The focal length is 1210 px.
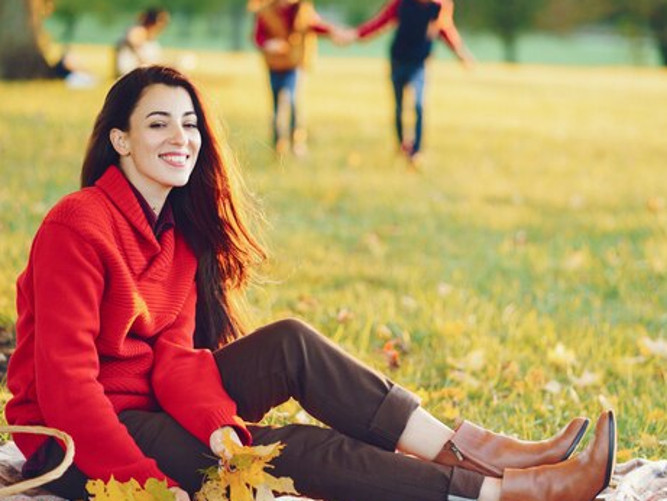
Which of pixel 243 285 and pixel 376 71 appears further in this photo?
pixel 376 71

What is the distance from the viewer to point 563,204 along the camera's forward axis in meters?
9.49

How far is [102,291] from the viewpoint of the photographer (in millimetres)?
3240

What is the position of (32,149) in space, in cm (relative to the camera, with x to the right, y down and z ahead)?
(-267, -89, 1082)

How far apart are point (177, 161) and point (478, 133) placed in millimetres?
11632

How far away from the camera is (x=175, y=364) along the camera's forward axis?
11.2 feet

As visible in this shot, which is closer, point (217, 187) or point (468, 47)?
point (217, 187)

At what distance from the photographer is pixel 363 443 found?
10.7 ft

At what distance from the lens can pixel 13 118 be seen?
12985mm

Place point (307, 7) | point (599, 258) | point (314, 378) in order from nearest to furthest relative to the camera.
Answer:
1. point (314, 378)
2. point (599, 258)
3. point (307, 7)

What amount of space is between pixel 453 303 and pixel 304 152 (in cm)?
591

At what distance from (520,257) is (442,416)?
308 centimetres

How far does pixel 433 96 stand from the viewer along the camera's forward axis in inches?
841

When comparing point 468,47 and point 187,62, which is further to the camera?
point 468,47

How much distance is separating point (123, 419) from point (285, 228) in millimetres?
4755

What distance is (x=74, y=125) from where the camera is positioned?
42.4ft

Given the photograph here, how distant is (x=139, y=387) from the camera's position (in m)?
3.39

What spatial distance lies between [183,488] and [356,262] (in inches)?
150

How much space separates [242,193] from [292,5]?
7.68 metres

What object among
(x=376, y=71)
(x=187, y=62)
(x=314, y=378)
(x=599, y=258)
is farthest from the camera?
(x=376, y=71)

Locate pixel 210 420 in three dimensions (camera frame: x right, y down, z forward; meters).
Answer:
(-0.33, 0.45, 3.23)

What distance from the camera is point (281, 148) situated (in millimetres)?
11508

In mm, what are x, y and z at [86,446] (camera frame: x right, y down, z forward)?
(-631, 500, 3109)
